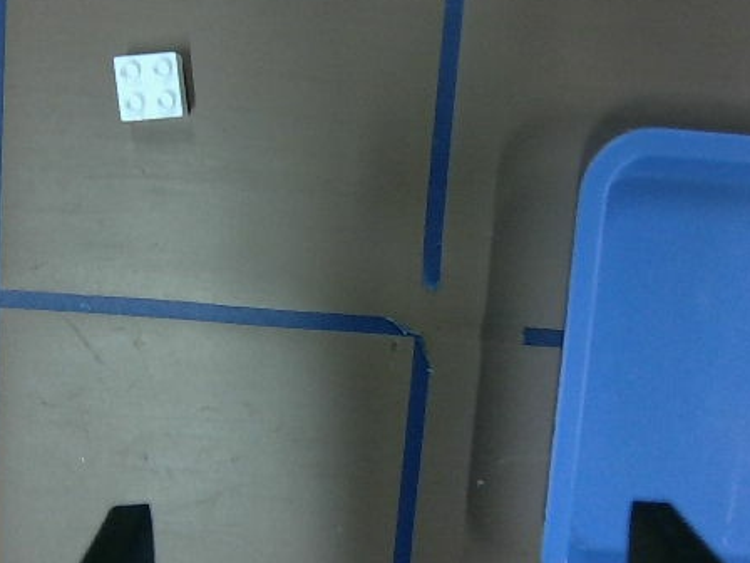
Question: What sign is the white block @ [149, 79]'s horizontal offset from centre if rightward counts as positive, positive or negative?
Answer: negative

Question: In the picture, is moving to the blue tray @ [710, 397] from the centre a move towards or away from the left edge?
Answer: away from

